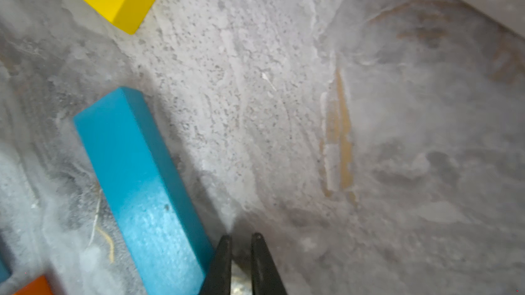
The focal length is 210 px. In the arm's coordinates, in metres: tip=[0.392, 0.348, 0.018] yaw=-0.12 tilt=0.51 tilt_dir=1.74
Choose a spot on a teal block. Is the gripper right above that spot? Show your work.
Teal block: pixel (168, 245)
Going straight down, the gripper lands at: (246, 243)
Error right in the image ≈ -0.031 m
Error up in the image ≈ 0.003 m
Image right, in the arm's axes = (cos(yaw), sin(yaw)) = (cos(-0.12), sin(-0.12)) = (0.993, -0.120)
Image up, in the arm's axes = (-sin(yaw), cos(yaw)) = (0.120, 0.993)
Move = error right · image right + error up · image up = -0.031 · (0.993, -0.120) + 0.003 · (0.120, 0.993) = (-0.030, 0.007) m
New position = tip + move = (0.392, 0.348) + (-0.030, 0.007) = (0.362, 0.355) m
Distance to move = √((-0.030)² + 0.007²) = 0.031 m
Lined up (within 0.02 m)? 0.031 ≥ 0.02, so no
